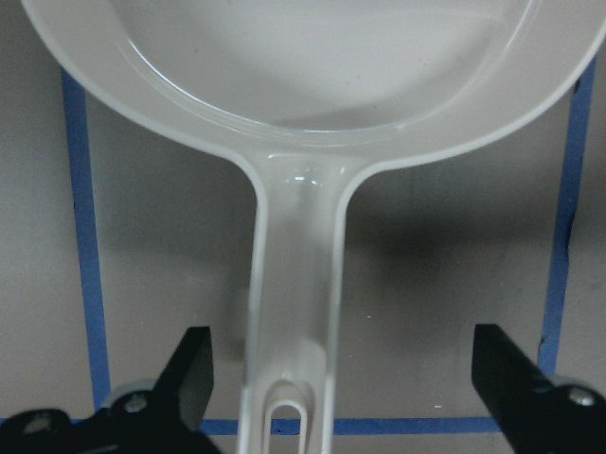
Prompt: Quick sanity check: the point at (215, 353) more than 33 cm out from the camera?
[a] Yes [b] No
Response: [b]

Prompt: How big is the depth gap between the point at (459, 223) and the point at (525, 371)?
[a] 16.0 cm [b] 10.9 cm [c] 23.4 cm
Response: [b]

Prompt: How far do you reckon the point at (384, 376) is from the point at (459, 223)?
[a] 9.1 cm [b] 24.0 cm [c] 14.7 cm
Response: [a]

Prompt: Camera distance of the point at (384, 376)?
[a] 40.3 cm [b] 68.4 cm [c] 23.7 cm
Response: [c]

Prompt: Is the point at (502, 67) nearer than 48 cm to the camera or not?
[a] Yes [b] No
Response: [a]

